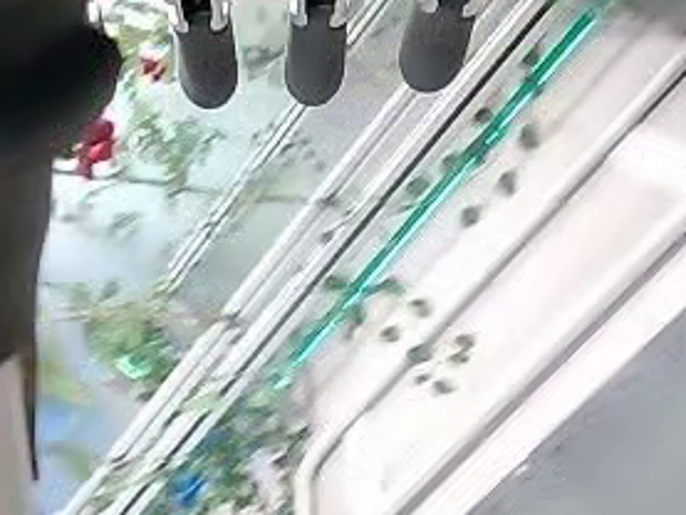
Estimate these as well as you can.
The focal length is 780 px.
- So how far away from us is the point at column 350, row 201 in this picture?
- About 100.1 cm.
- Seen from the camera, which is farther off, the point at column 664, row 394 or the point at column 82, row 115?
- The point at column 664, row 394 is the more distant one.
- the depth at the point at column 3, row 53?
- Looks like 5.8 cm.
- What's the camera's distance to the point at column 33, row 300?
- Somewhere near 7.5 cm.
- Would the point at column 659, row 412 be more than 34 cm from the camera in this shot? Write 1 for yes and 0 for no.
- 1
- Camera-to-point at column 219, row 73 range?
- It's about 19.8 cm away.
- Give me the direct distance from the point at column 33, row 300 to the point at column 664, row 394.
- Roughly 70.7 cm in a straight line.
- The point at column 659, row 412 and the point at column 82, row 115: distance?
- That's roughly 70.6 cm.
